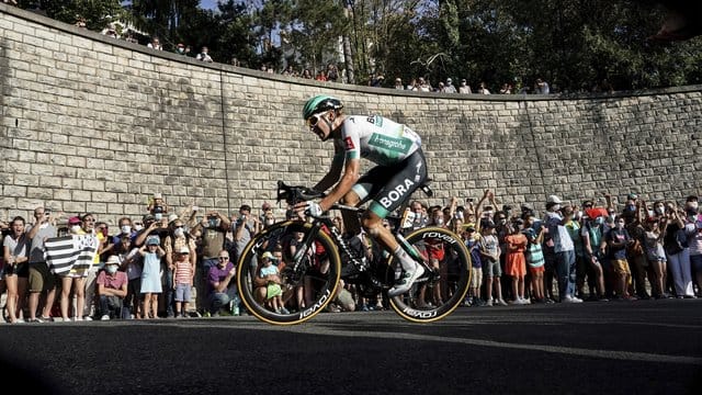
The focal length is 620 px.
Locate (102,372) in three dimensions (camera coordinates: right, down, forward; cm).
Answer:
(-128, 90, 320)

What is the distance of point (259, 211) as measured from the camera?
2294 cm

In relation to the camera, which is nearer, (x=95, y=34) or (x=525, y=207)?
(x=525, y=207)

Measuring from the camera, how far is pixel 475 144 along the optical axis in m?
29.0

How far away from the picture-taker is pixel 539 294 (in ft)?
45.3

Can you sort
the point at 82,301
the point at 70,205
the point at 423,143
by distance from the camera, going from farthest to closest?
the point at 423,143, the point at 70,205, the point at 82,301

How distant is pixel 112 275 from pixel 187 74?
42.8 feet

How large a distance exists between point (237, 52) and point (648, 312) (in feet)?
106

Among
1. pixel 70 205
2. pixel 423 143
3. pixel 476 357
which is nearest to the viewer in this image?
pixel 476 357

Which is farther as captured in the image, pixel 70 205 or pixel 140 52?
pixel 140 52

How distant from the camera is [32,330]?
5.73 m

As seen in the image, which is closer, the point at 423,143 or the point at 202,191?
the point at 202,191

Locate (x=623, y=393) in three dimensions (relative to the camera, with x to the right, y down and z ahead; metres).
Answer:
(1.07, 0.77, 2.44)

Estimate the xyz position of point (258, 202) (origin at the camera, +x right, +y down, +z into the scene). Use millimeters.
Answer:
(-3418, 182, 22984)

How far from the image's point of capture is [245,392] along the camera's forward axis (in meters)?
2.62

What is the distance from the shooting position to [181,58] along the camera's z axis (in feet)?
76.2

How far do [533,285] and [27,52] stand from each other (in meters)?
16.1

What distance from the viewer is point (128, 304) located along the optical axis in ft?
40.2

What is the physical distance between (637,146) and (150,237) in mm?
25269

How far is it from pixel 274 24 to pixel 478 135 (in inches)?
628

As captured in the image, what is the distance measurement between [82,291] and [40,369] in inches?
335

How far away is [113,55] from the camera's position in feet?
69.8

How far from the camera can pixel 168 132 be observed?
71.5 feet
